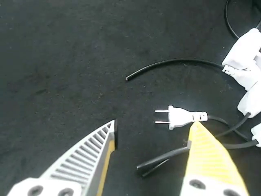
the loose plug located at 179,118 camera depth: 188 mm.
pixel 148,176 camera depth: 174 mm.
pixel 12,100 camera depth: 191 mm.
